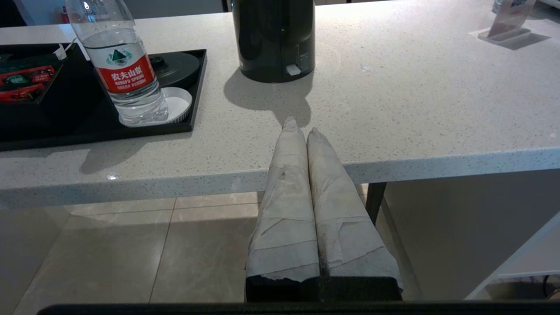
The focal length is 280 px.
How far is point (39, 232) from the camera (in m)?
1.172
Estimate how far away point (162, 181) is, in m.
0.300
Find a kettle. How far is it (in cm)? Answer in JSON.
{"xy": [274, 39], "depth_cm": 38.8}
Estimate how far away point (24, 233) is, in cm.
110.7
